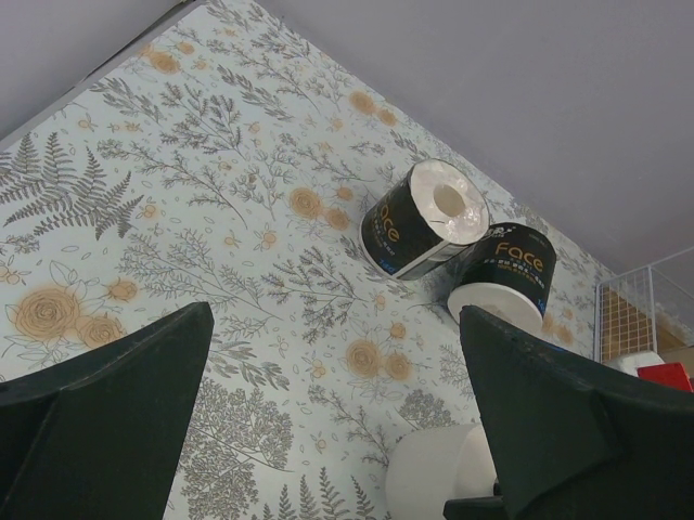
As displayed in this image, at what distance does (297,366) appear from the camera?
0.401 meters

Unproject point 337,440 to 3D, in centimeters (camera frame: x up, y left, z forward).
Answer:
(-16.2, 0.1, 38.9)

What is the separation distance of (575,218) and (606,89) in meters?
0.211

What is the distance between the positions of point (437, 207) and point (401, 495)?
265 millimetres

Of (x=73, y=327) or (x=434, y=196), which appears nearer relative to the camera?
(x=73, y=327)

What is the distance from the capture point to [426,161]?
0.438 meters

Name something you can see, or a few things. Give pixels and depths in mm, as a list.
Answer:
- white roll (434, 471): 337 mm

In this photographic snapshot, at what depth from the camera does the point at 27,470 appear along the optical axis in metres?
0.063

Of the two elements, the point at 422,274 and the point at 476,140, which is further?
the point at 476,140

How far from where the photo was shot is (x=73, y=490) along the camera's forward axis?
0.074 m

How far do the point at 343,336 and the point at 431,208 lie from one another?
0.506ft

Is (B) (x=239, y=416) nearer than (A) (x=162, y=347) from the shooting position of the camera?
No

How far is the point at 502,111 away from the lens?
58.7cm

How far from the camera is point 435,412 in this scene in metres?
0.445

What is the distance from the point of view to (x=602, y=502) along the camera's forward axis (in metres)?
0.072

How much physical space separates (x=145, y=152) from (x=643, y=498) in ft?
1.485

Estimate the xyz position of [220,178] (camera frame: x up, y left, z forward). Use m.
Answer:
(0.090, 0.123, 0.445)

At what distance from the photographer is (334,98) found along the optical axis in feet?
1.863
